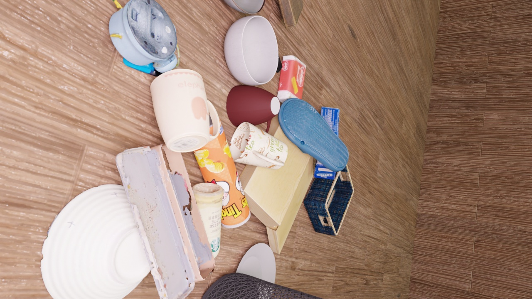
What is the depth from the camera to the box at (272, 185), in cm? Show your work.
Edge pixels: (276, 116), (279, 253)
True size parallel to the image plane ≈ 32.5 cm
Size in the image = sqrt((279 - 276)^2 + (253 - 116)^2) = 137 px
Focal length ≈ 380 px
Distance = focal length * true size / size in the image = 380 * 32.5 / 137 = 90.1 cm
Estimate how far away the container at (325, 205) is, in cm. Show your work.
Edge pixels: (346, 166), (321, 233)
True size parallel to the image plane ≈ 21.2 cm
Size in the image = sqrt((346 - 321)^2 + (233 - 166)^2) = 72 px
Distance = focal length * true size / size in the image = 380 * 21.2 / 72 = 111.9 cm
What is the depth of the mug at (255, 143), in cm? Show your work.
Edge pixels: (231, 139), (287, 155)
True size parallel to the image plane ≈ 11.4 cm
Size in the image = sqrt((287 - 231)^2 + (155 - 139)^2) = 58 px
Distance = focal length * true size / size in the image = 380 * 11.4 / 58 = 74.7 cm
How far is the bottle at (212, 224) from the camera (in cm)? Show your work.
Edge pixels: (195, 184), (216, 257)
True size parallel to the image plane ≈ 13.3 cm
Size in the image = sqrt((216 - 195)^2 + (257 - 184)^2) = 76 px
Distance = focal length * true size / size in the image = 380 * 13.3 / 76 = 66.5 cm
